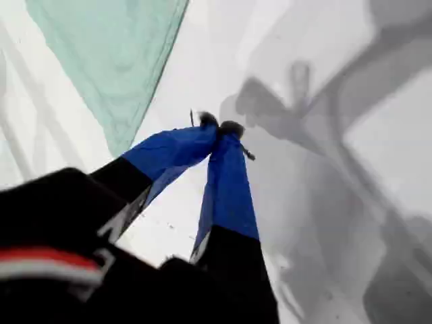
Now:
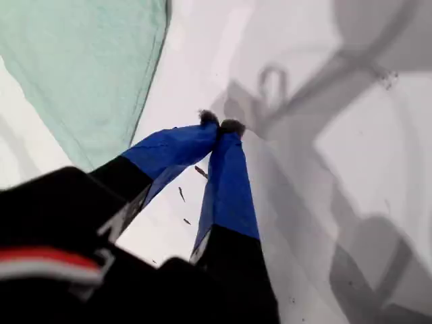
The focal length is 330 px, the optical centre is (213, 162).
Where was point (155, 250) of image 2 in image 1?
[177, 217]
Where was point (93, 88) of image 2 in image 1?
[116, 31]
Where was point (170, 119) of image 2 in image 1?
[205, 75]
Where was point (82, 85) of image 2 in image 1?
[104, 26]
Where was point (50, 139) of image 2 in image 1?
[69, 85]
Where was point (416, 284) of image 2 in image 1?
out of view
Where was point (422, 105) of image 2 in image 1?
out of view
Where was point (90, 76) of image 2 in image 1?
[114, 16]
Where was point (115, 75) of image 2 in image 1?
[143, 16]
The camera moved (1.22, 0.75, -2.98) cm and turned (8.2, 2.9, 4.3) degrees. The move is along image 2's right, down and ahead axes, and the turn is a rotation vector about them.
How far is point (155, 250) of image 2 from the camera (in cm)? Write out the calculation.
Same point in image 1: (177, 217)
Lens distortion: small
Corrected for the turn = (177, 217) rotated by (-8.2, -2.9, -4.3) degrees = (165, 271)
Disparity in y = 271 − 250 = 21 px
Pixels from centre = 271 − 162 = 109 px
Depth = (focal length × move down − pixels from centre × move ahead) ÷ disparity = (330 × 0.75 − 109 × (-2.98)) ÷ 21 = (247.5 − (-324.82)) ÷ 21 = 572.32 ÷ 21 = 27.3 cm
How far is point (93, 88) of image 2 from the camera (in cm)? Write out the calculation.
Same point in image 1: (116, 31)
Lens distortion: small
Corrected for the turn = (116, 31) rotated by (-8.2, -2.9, -4.3) degrees = (95, 89)
Disparity in x = 95 − 93 = 2 px, too small to triangulate
Depth ≈ 27.7 cm
